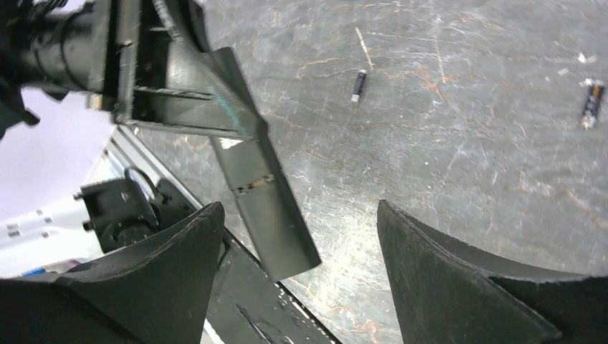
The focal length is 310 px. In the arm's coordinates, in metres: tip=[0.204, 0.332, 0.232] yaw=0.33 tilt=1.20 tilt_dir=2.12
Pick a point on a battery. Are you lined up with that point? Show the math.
Battery: at (361, 74)
Spot straight below the gripper: (402, 232)
Gap right in the picture ≈ -0.030 m
Gap up in the picture ≈ 0.193 m
Picture right, in the arm's axes = (cos(yaw), sin(yaw)) = (cos(0.33), sin(0.33)) = (0.946, 0.324)
Picture up, in the arm's axes = (-sin(yaw), cos(yaw)) = (-0.324, 0.946)
Move = gap right × picture right + gap up × picture up = -0.030 × (0.946, 0.324) + 0.193 × (-0.324, 0.946) = (-0.091, 0.173) m
Goal = tip + move = (0.204, 0.332) + (-0.091, 0.173) = (0.113, 0.505) m
Distance to move = √((-0.091)² + 0.173²) = 0.195 m
Lined up (within 0.02 m)? 0.195 ≥ 0.02, so no
